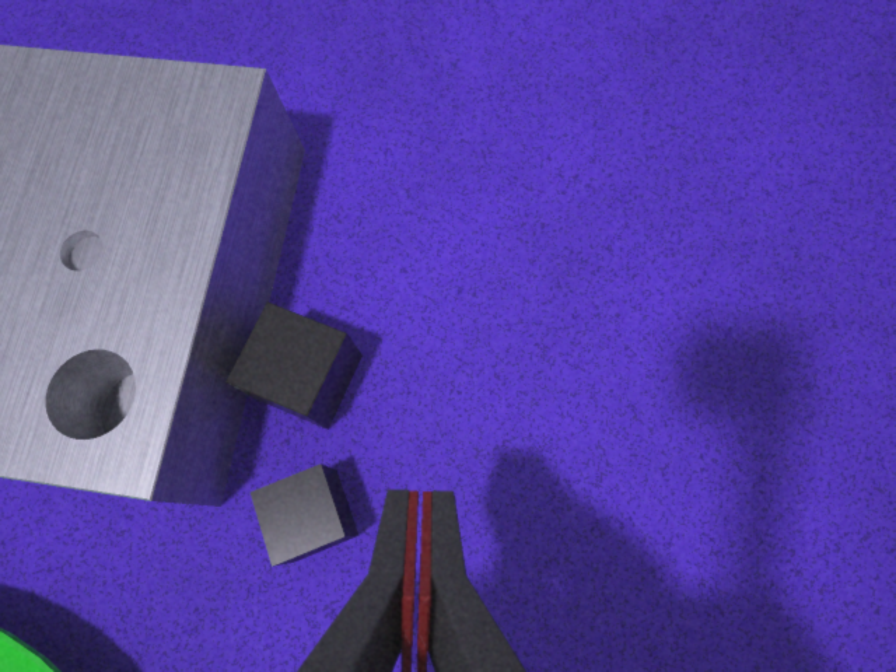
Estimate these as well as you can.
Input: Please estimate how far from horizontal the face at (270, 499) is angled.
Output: ~0 degrees
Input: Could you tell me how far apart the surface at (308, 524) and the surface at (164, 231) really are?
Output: ~0.112 metres
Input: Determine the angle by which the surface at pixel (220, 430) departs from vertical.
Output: ~0 degrees
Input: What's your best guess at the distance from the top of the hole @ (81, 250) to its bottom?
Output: ~0.005 metres
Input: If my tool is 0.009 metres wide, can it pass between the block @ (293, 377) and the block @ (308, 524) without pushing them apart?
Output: yep
